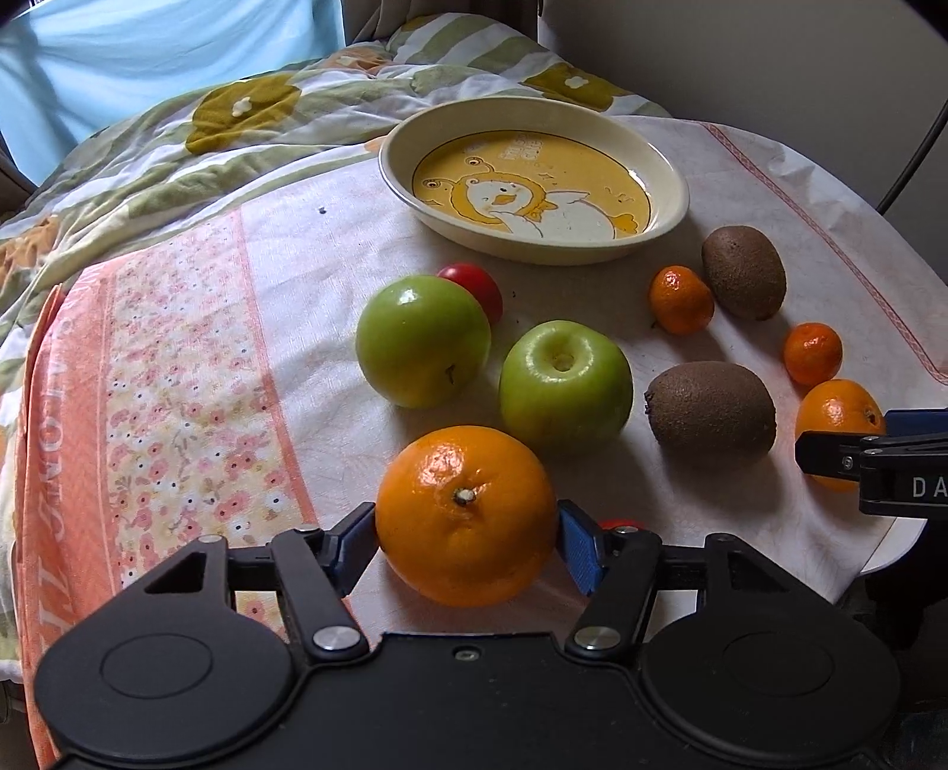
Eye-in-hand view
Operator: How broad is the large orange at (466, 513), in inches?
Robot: 2.3
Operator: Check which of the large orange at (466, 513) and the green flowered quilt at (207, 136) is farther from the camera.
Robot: green flowered quilt
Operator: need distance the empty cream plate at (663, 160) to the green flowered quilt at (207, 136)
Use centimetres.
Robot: 85.7
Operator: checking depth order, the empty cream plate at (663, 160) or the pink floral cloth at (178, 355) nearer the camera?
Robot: pink floral cloth
